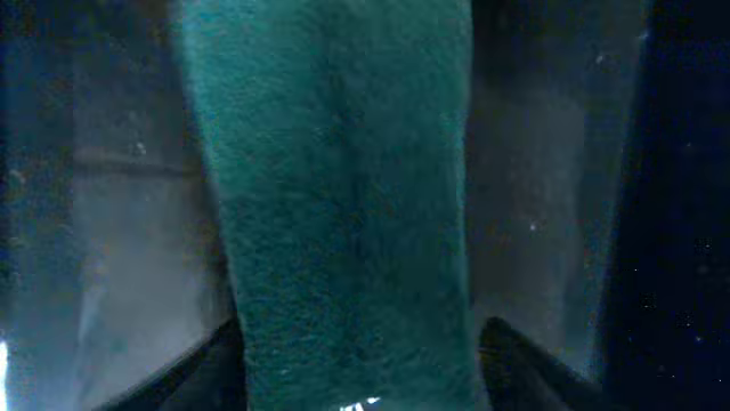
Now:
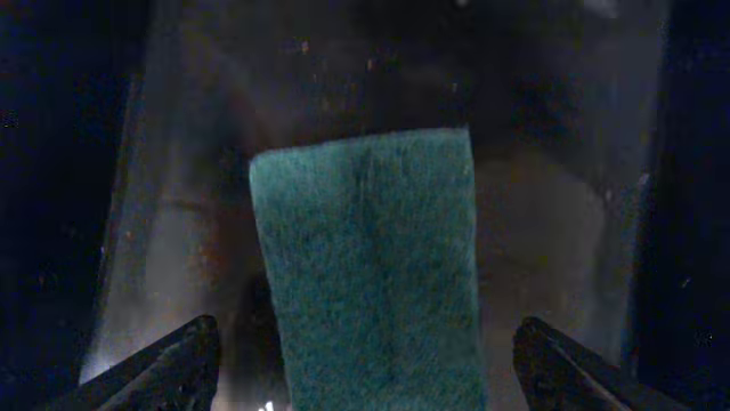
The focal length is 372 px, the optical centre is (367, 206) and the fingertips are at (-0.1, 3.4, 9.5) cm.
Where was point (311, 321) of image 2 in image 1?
[262, 212]
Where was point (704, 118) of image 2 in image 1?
out of view
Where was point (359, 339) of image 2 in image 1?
[321, 236]
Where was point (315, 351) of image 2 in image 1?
[267, 247]
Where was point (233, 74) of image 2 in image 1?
out of view
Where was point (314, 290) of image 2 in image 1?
[265, 173]
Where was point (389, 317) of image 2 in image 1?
[358, 214]
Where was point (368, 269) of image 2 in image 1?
[333, 154]
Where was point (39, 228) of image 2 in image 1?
out of view
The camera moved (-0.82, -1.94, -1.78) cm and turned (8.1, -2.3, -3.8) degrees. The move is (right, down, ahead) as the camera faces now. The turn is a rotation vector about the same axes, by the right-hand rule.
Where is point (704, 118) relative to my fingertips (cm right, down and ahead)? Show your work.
Match in image 1: out of view, so can't triangulate
Estimated depth ≈ 11.1 cm
Right of the camera ≈ 10.2 cm
Down from the camera ≈ -2.7 cm
From the fingertips = (right, down, depth) - fingertips = (10.2, -2.7, 11.1) - (-0.1, 3.4, 9.5) = (10.3, -6.1, 1.6) cm
Would the fingertips close on that exact spot? no
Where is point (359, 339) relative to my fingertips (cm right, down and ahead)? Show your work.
Match in image 1: (321, 236)
Lens distortion: small
Corrected for the turn = (321, 236) rotated by (-8.1, 2.3, 3.8) degrees = (332, 287)
Parallax in y = 287 - 339 = -52 px
Pixels from centre = 287 - 206 = 81 px
Depth = (focal length · move down - pixels from centre · move ahead) / parallax = (372 · (-1.94) - 81 · (-1.78)) / (-52) = (-721.68 - (-144.18)) / (-52) = -577.5 / (-52) = 11.1 cm
Right of the camera = (x - centre x) · depth / focal length = (359 - 367) · 11.1 / 372 = -0.2 cm
Down from the camera = (y - centre y) · depth / focal length = (339 - 206) · 11.1 / 372 = 4.0 cm
From the fingertips = (right, down, depth) - fingertips = (-0.2, 4.0, 11.1) - (-0.1, 3.4, 9.5) = (-0.1, 0.6, 1.6) cm
Would the fingertips close on that exact spot? maybe
